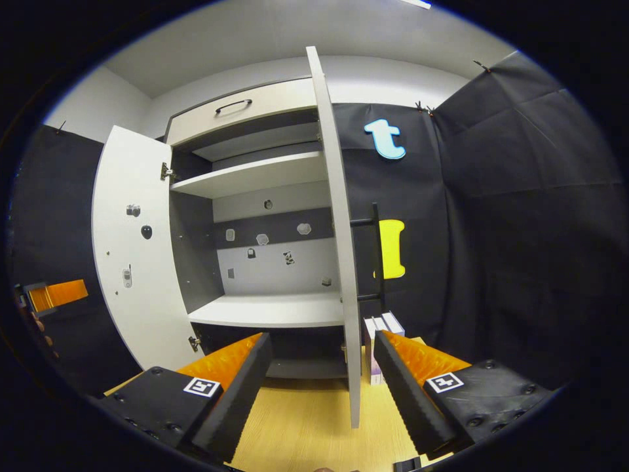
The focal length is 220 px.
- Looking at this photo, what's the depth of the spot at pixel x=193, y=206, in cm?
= 64.8
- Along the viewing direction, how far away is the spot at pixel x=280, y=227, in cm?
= 74.8
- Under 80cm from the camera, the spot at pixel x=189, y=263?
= yes
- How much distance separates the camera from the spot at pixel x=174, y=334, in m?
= 0.430
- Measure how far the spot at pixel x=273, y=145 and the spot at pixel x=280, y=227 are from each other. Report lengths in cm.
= 36.9
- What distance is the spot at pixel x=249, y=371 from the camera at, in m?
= 0.094
